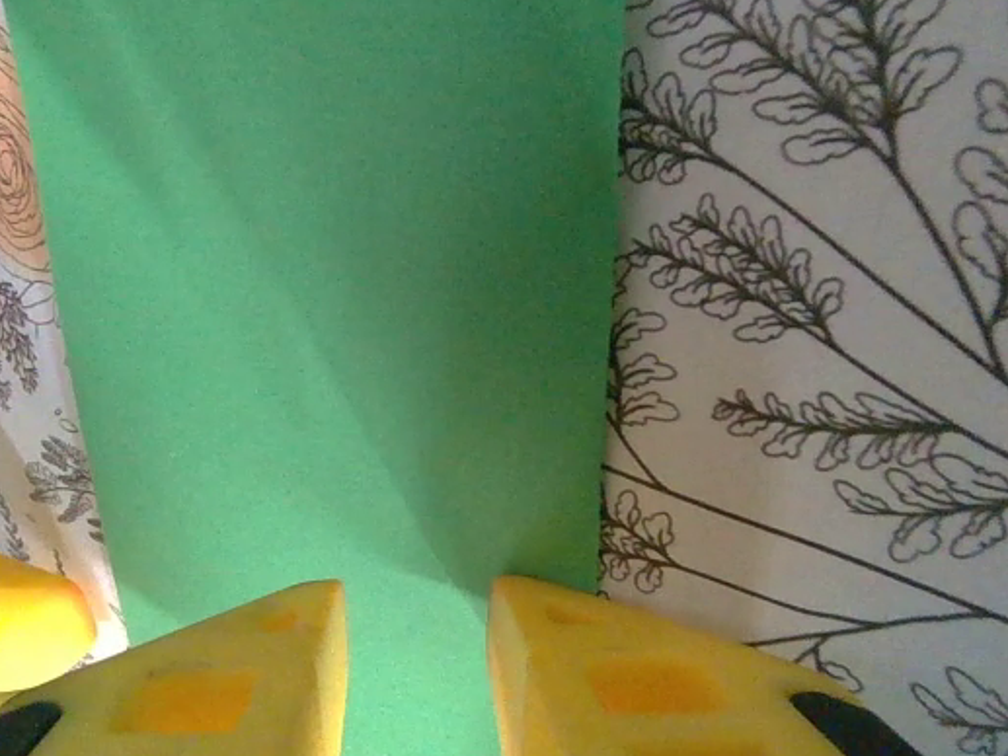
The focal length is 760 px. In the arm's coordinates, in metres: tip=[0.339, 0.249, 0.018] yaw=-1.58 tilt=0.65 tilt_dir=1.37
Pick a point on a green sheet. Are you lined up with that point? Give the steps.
Green sheet: at (322, 80)
Going straight down, the gripper lands at: (444, 594)
Error right in the picture ≈ -0.015 m
Error up in the picture ≈ 0.062 m
Picture right, in the arm's axes = (cos(yaw), sin(yaw)) = (cos(-1.58), sin(-1.58)) = (-0.009, -1.000)
Picture up, in the arm's axes = (-sin(yaw), cos(yaw)) = (1.000, -0.009)
Move = error right × picture right + error up × picture up = -0.015 × (-0.009, -1.000) + 0.062 × (1.000, -0.009) = (0.062, 0.014) m
Target = tip + move = (0.339, 0.249) + (0.062, 0.014) = (0.401, 0.263) m
Length of the move = √(0.062² + 0.014²) = 0.064 m
Lined up (within 0.02 m)? 0.064 ≥ 0.02, so no
